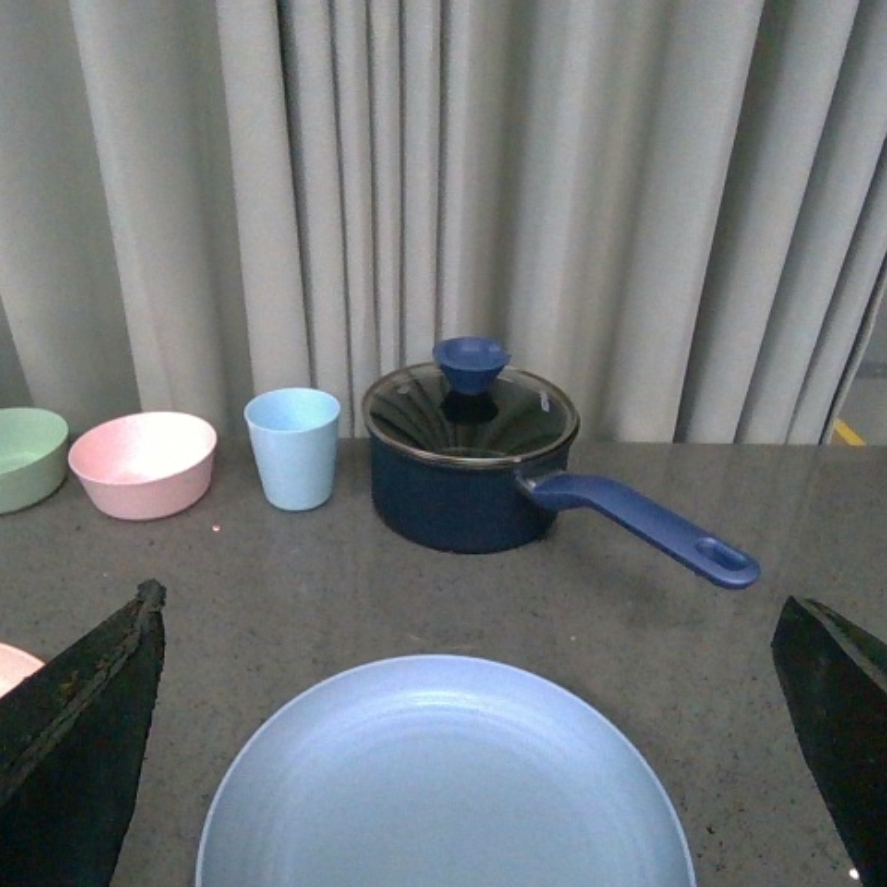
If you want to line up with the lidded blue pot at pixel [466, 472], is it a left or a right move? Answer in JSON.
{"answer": "right"}
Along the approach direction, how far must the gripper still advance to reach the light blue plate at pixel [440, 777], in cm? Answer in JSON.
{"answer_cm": 17.0}
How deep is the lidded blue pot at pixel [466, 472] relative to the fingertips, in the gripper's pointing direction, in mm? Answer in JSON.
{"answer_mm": 363}
